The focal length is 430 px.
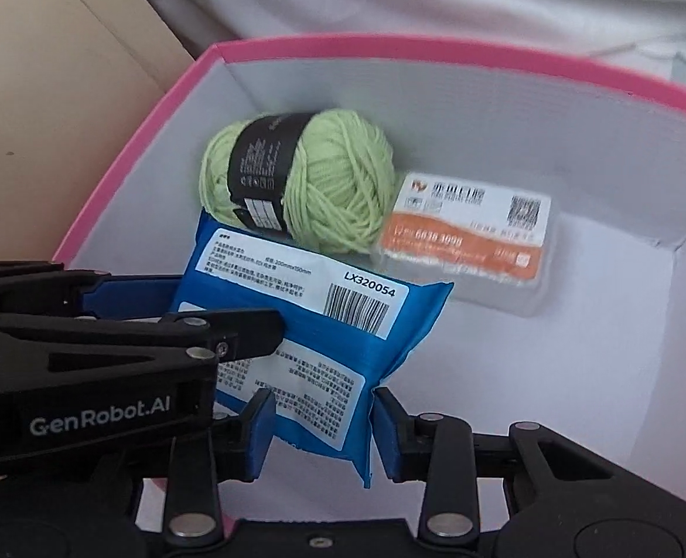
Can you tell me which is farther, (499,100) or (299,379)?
(499,100)

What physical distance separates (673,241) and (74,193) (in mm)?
348

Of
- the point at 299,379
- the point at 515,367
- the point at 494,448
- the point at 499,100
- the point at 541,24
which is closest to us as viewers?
the point at 494,448

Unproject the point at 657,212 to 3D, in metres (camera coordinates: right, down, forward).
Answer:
(0.159, -0.036, 0.178)

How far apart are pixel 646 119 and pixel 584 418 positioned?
13.6cm

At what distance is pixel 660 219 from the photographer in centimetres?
18.0

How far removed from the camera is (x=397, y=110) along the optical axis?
21.8 centimetres

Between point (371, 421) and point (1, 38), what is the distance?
0.261 metres

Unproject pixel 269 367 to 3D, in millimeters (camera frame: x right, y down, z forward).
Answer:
(-25, 30, 147)

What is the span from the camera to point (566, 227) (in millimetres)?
219

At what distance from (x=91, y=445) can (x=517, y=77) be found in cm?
19.3

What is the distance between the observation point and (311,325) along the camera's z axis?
0.146 meters

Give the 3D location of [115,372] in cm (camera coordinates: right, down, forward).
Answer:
(-4.6, 1.9, 7.8)

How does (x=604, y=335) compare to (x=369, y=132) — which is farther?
(x=369, y=132)

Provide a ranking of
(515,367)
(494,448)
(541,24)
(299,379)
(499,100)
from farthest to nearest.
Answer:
(541,24), (515,367), (499,100), (299,379), (494,448)

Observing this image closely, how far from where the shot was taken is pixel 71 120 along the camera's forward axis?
0.211m

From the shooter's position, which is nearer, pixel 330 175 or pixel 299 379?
pixel 299 379

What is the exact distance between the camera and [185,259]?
0.267 meters

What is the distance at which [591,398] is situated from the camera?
0.180 meters

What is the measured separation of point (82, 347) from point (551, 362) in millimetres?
196

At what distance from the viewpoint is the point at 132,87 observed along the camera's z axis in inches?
9.27

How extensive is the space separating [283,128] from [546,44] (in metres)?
0.183

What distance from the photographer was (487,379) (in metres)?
0.202
